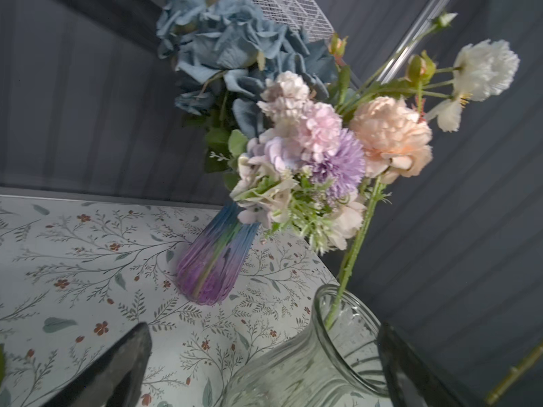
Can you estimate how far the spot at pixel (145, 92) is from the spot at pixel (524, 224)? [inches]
Somewhere around 31.9 inches.
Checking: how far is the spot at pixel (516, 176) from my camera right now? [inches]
20.7 inches, roughly.
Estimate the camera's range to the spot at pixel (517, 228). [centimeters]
Maybe 51.9 centimeters.
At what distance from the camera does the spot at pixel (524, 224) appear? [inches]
About 20.2 inches.
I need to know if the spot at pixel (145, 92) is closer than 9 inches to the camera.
No
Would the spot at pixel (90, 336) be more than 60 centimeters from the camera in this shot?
No
